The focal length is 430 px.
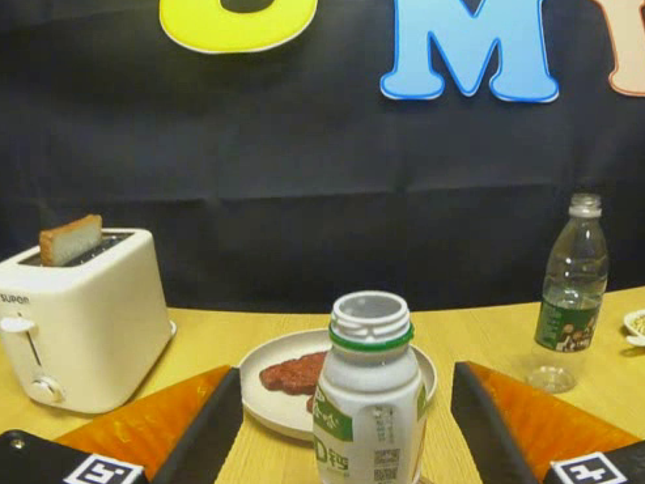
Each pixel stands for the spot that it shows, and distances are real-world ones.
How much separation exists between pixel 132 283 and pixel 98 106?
0.39 meters

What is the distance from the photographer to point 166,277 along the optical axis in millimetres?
671

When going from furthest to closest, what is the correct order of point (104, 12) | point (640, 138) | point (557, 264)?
point (640, 138), point (104, 12), point (557, 264)

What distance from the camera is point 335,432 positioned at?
178 mm

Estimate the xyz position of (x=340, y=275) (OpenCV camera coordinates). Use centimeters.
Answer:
(2.9, 6.2, 68.3)

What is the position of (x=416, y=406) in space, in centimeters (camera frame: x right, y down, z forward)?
(4.1, 8.7, 17.9)

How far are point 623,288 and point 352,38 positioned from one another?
76.8 centimetres

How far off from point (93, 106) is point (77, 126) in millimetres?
46

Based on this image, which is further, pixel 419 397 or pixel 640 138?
pixel 640 138

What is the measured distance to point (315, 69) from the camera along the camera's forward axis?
610mm

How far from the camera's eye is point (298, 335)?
0.48 meters

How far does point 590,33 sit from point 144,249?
85.9 cm

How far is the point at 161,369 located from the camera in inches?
17.74

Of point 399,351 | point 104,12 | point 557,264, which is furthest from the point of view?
point 104,12

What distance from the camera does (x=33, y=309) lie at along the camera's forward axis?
29.7cm

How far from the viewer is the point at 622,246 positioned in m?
0.71

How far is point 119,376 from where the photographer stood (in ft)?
1.20

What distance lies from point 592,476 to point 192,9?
2.455 ft

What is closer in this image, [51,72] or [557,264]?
[557,264]

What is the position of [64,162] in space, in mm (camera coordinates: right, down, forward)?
(-437, -140, 617)

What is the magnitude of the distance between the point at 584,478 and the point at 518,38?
771 millimetres

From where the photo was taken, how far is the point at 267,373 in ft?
1.41

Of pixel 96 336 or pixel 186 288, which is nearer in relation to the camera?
pixel 96 336
